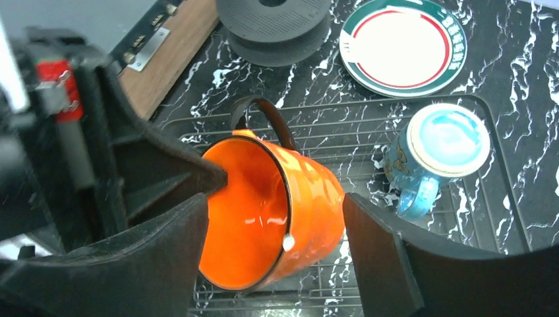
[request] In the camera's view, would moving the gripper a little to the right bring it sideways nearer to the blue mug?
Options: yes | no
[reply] yes
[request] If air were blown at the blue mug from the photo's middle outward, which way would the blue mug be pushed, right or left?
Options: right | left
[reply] right
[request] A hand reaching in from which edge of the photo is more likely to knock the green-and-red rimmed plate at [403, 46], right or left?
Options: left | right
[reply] right
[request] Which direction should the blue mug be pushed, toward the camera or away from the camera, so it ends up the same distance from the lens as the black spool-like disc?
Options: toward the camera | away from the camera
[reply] away from the camera
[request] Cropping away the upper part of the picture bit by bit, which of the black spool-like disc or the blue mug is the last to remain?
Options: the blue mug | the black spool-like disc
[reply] the blue mug
